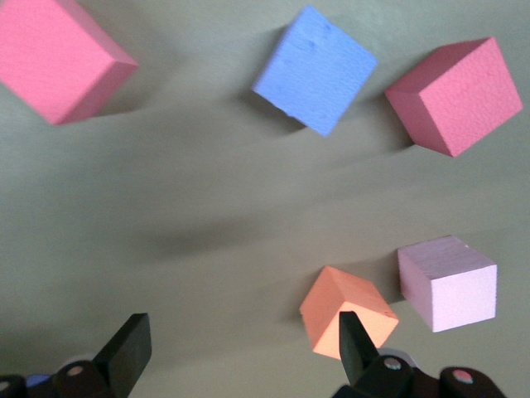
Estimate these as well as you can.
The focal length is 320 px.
The real-world width of the purple block seen at <448, 279> is close to nine centimetres.
Looking at the pink block seen at <459, 94> and the purple block seen at <448, 279>, what sits nearer the lens is the pink block.
From the purple block seen at <448, 279> to the orange block seen at <337, 290> it is nine centimetres.
